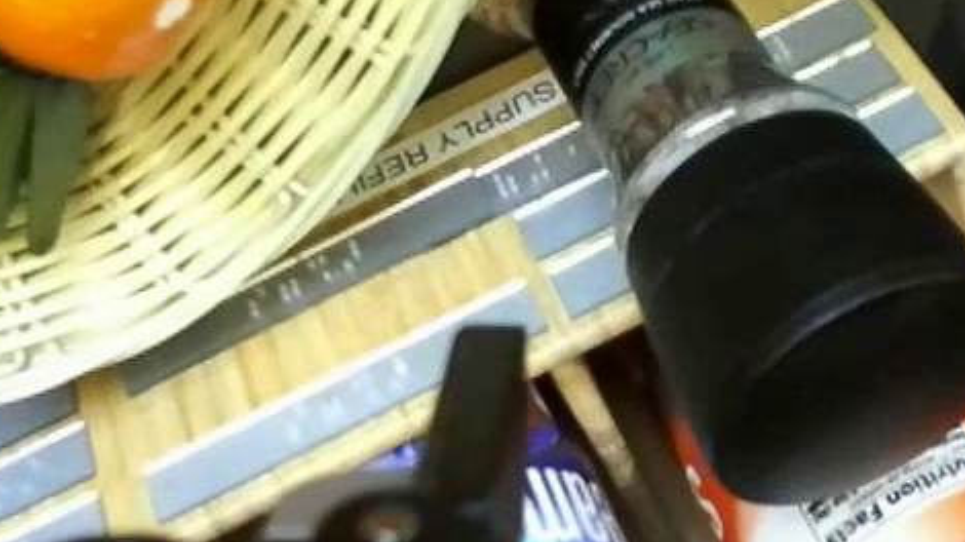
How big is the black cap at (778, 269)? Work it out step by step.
Actual span ≈ 6.6 cm
Endpoints: (693, 156), (917, 455)
Span in pixels = √((917 − 693)² + (455 − 156)²) = 374 px
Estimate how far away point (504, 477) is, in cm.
12.9
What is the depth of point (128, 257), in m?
0.308
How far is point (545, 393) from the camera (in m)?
0.353
